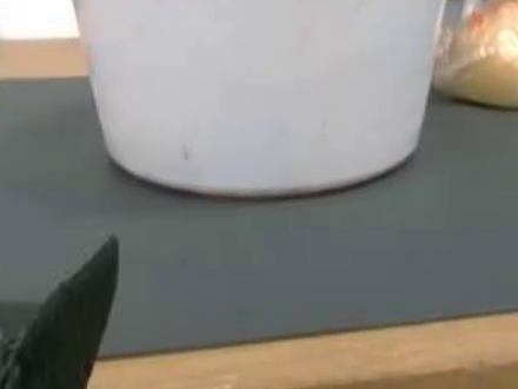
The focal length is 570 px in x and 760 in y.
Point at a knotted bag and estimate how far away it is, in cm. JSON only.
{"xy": [499, 54], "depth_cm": 42.0}
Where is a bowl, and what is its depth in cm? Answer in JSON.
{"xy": [257, 61], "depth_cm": 26.2}
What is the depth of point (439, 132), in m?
0.387
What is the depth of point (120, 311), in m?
0.217
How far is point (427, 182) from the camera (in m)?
0.316
